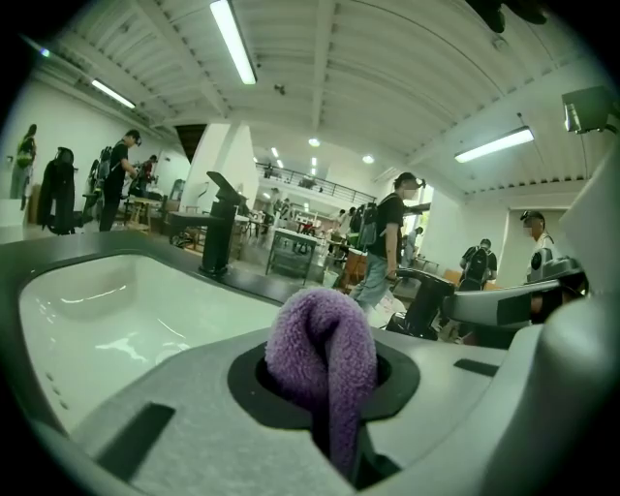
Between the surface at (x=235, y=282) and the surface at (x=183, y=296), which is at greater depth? The surface at (x=235, y=282)
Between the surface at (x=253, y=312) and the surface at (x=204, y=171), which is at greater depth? The surface at (x=204, y=171)
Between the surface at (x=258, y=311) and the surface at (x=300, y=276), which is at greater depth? The surface at (x=300, y=276)
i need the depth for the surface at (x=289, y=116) 86.7 in
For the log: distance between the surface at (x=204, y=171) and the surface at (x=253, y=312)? 156.8 in
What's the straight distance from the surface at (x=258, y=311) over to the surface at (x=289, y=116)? 129.8 in
